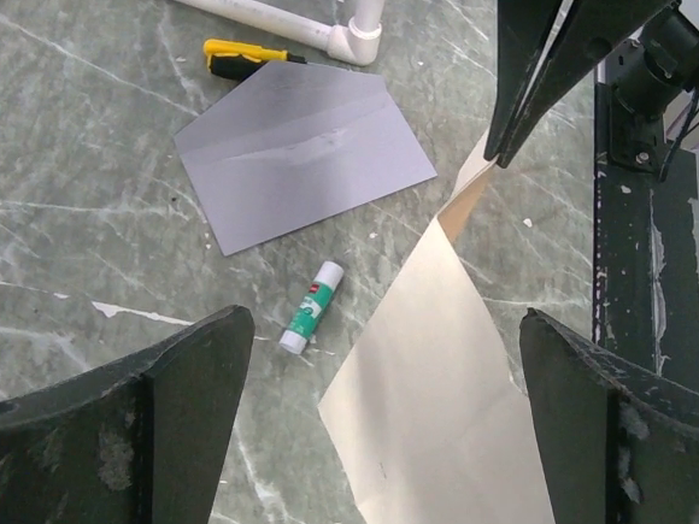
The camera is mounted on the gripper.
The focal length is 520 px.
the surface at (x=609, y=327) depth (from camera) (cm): 47.7
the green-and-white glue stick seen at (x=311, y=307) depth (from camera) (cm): 43.6
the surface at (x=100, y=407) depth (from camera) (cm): 8.3
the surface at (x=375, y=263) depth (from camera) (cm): 47.8
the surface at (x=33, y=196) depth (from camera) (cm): 46.7
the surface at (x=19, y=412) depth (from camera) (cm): 8.2
